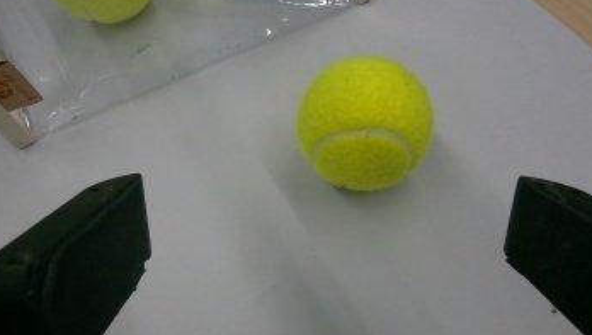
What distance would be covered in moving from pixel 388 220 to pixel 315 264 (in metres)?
0.047

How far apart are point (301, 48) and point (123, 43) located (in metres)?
0.122

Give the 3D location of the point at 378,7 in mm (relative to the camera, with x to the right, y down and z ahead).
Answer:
(60, -115, 265)

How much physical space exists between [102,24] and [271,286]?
0.214 meters

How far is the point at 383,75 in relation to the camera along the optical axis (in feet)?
0.530

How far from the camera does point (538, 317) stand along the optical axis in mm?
181

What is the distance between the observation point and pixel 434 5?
0.267 metres

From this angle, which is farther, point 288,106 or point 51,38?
point 51,38

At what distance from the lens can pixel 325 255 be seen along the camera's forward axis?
19.3 cm

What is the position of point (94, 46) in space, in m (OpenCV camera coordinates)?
(-0.137, -0.082, 0.249)

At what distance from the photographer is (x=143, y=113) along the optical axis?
228mm

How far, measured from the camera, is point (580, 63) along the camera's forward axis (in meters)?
0.245

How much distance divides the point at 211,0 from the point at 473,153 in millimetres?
207

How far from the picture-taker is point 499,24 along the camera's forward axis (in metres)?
0.259

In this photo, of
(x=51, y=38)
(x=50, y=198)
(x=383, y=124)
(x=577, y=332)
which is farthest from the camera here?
(x=51, y=38)

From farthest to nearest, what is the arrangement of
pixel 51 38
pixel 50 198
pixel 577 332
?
pixel 51 38, pixel 50 198, pixel 577 332

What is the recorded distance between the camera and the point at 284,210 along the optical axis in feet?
0.666

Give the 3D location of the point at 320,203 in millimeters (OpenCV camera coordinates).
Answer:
(14, 20, 205)

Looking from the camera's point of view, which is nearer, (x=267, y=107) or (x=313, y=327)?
(x=313, y=327)

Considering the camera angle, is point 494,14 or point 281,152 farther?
point 494,14

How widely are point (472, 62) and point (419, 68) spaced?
0.037 metres

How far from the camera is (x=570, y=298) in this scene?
0.242 feet

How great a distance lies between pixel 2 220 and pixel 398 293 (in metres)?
0.215
